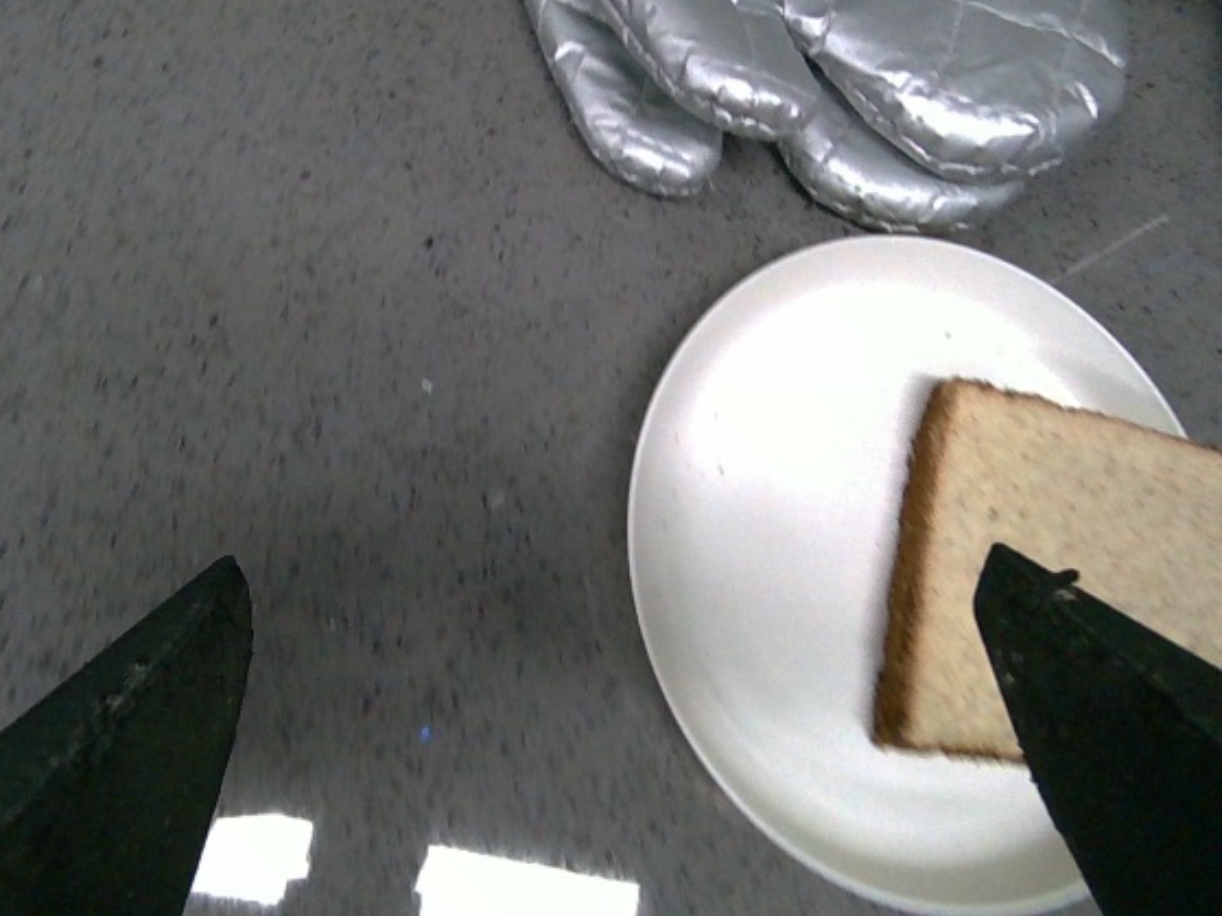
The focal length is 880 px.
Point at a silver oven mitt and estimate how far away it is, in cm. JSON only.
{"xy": [952, 18], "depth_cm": 25.6}
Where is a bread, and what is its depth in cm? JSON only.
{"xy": [1113, 499], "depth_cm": 24.8}
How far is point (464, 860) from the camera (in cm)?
20.9
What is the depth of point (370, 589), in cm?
22.2
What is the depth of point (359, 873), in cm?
20.4
